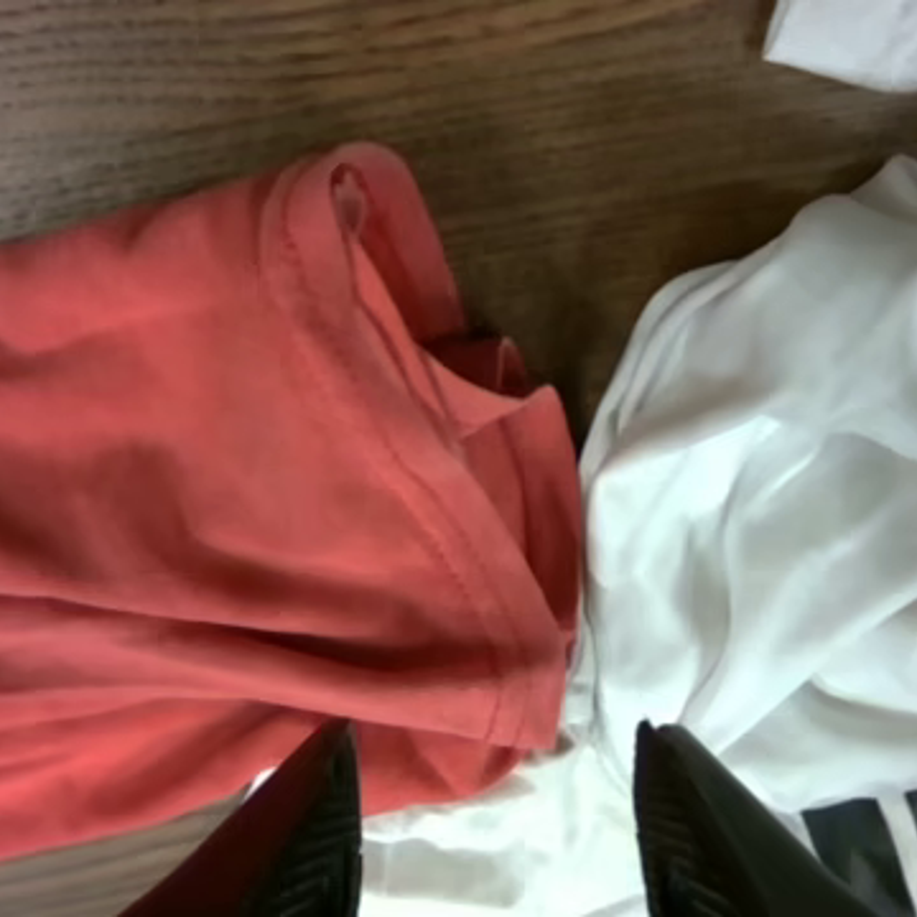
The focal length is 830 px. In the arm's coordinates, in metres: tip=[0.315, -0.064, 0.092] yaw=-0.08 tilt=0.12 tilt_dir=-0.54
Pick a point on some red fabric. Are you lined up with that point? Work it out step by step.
Red fabric: at (149, 513)
Spot straight below the gripper: (478, 474)
Gap right in the picture ≈ -0.065 m
Gap up in the picture ≈ -0.012 m
Picture right, in the arm's axes = (cos(yaw), sin(yaw)) = (cos(-0.08), sin(-0.08)) = (0.997, -0.080)
Picture up, in the arm's axes = (-sin(yaw), cos(yaw)) = (0.080, 0.997)
Move = gap right · picture right + gap up · picture up = -0.065 · (0.997, -0.080) + (-0.012) · (0.080, 0.997) = (-0.066, -0.007) m
New position = tip + move = (0.315, -0.064) + (-0.066, -0.007) = (0.249, -0.071) m
Distance to move = √((-0.066)² + (-0.007)²) = 0.066 m
Lined up (within 0.02 m)? 0.066 ≥ 0.02, so no
